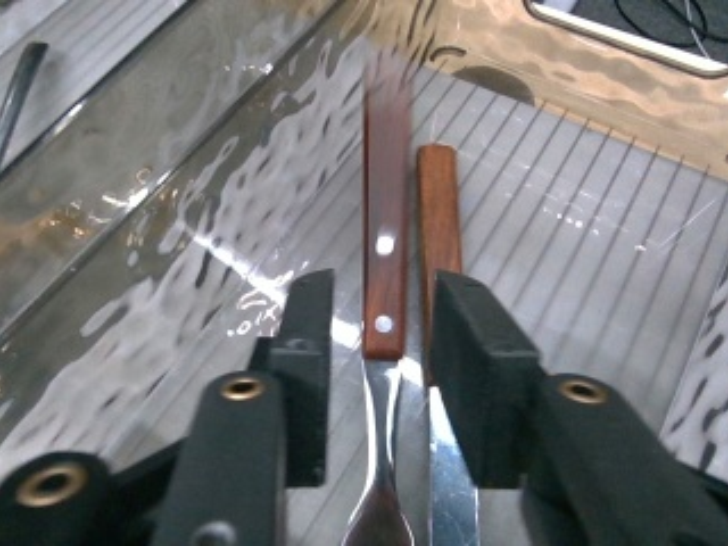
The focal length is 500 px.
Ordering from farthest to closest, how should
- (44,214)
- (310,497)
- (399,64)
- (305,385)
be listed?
(399,64), (310,497), (44,214), (305,385)

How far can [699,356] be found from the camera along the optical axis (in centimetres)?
17.4

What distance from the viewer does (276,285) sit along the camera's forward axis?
0.608ft

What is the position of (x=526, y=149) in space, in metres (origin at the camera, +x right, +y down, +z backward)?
(0.069, -0.053, -0.216)

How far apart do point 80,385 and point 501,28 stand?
214 millimetres

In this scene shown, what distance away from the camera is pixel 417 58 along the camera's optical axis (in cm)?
22.9

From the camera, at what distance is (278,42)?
19.5 cm

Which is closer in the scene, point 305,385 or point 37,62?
point 305,385

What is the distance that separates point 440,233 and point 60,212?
125 millimetres

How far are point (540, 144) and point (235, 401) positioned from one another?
0.193 m

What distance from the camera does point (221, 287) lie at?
17.2 cm

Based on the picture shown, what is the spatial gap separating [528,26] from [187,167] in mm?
167

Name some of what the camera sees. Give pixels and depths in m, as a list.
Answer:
- wooden-handled utensil [385, 274]: 0.178 m

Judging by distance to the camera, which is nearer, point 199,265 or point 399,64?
point 199,265

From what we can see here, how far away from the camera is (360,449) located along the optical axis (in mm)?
161

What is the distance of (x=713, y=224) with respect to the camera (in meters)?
0.202

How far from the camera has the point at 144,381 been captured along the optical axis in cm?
15.7

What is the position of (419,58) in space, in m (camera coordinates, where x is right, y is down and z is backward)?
(0.025, -0.100, -0.231)
